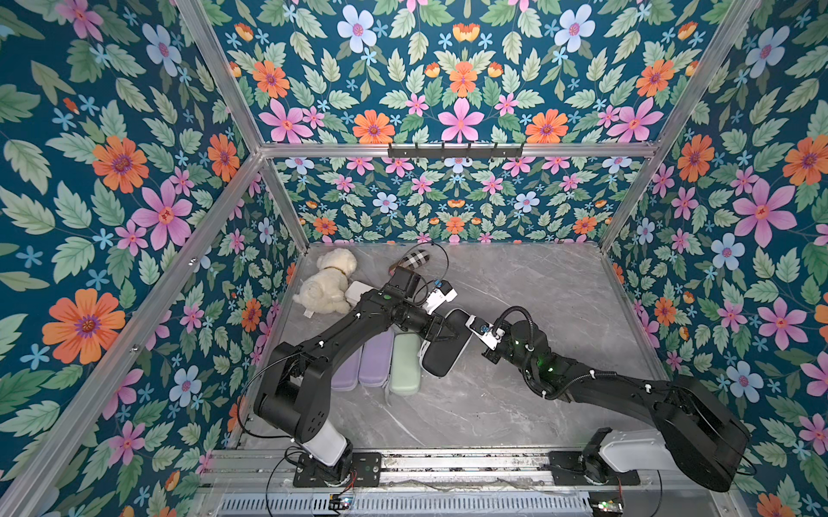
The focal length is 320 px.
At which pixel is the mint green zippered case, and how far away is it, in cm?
(405, 378), 86.5 cm
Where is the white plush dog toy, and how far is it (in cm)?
(326, 290), 98.9 cm
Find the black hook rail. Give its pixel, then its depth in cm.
(417, 154), 94.1 cm
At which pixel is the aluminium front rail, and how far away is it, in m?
(228, 469), 0.767 m
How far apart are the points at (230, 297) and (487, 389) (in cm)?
75.5
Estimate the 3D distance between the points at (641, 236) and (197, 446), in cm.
139.6
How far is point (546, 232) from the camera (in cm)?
123.2
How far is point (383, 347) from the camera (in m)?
0.917
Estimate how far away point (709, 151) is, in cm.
80.0
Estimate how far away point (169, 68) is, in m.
0.663
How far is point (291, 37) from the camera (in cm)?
74.3
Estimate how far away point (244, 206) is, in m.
0.914
